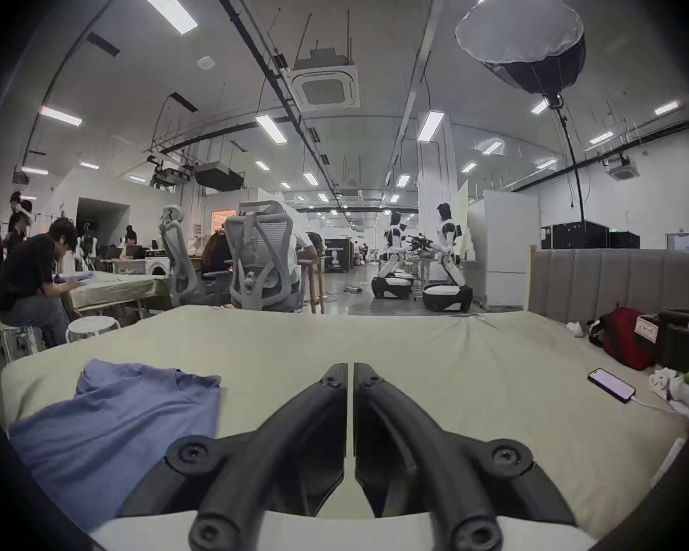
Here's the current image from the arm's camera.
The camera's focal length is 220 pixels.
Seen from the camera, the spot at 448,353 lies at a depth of 59.3 cm.
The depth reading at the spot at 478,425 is 28.1 cm.
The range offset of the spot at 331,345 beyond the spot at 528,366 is 24.8 cm.
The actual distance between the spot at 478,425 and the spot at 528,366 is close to 31.6 cm.
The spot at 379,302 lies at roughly 348.9 cm from the camera.
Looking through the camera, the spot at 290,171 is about 744.5 cm away.
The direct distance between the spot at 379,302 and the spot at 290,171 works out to 637.9 cm.
